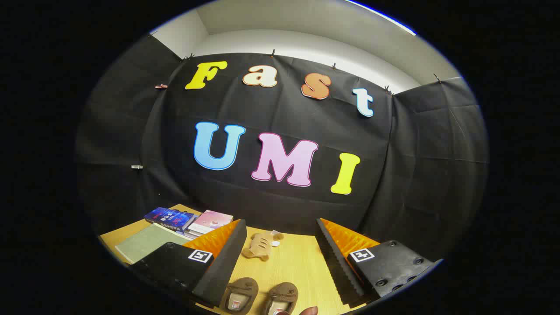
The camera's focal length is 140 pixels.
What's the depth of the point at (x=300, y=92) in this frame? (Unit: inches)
Around 32.6 inches.
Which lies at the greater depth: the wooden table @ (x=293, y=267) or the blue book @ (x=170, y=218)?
The blue book sits farther back.
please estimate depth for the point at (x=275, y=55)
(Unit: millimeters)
Maybe 819 millimeters.
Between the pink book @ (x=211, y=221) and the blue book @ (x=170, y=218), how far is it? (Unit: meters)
0.235 meters or so.
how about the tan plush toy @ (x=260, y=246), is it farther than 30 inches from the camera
No
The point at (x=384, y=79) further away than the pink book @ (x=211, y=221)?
Yes
